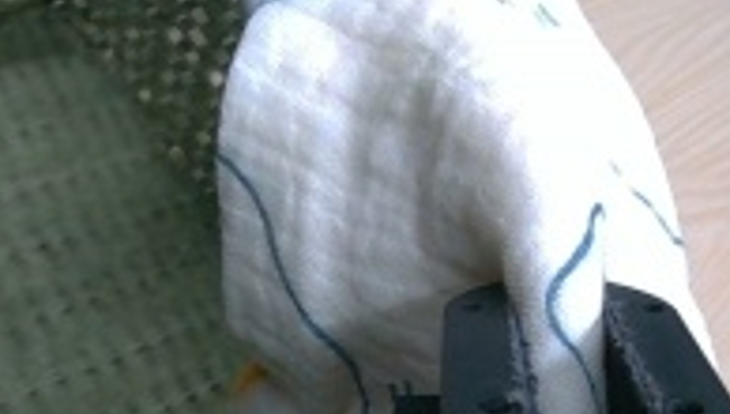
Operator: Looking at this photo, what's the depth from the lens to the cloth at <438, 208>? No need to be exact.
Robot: Approx. 11cm
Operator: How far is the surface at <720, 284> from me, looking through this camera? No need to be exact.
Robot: Approx. 44cm
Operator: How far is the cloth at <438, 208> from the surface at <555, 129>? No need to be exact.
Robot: Approx. 2cm
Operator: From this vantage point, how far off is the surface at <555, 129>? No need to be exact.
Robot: Approx. 10cm
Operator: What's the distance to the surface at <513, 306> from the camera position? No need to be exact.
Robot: Approx. 10cm
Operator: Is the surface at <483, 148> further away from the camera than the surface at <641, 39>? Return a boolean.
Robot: False
